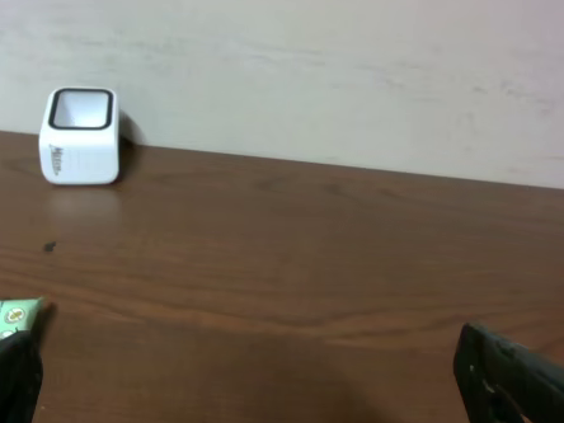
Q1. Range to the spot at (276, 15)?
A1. about 52.7cm

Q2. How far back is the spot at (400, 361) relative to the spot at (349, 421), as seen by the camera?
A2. about 5.1cm

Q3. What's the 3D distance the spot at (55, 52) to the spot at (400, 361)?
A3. about 56.5cm

